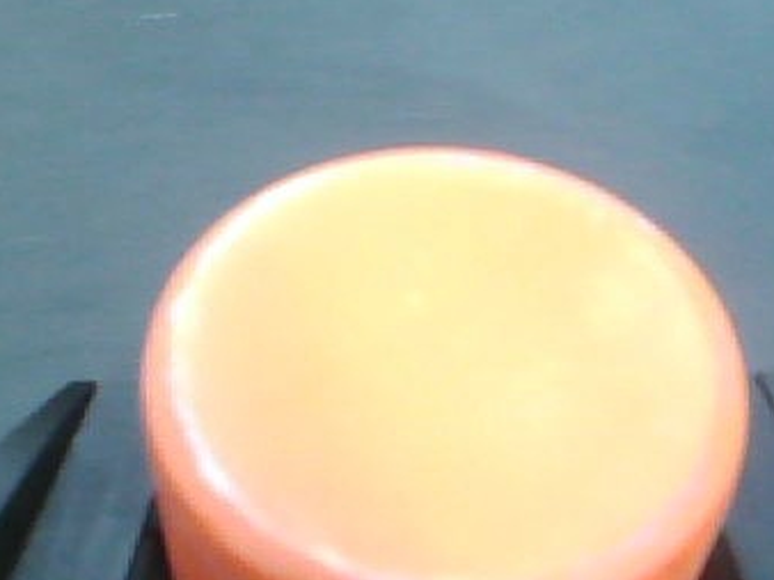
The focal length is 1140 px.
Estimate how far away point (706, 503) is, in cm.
8.2
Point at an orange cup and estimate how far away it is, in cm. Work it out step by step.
Position in the image: (445, 406)
Endpoints: (147, 437), (747, 437)
Size in the image = 747 - 147 = 600 px
Real size ~ 4.5 cm
Distance from the camera = focal length * real size / size in the image = 1140 * 4.5 / 600 = 8.6 cm
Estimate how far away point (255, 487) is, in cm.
8.1
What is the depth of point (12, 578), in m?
0.09
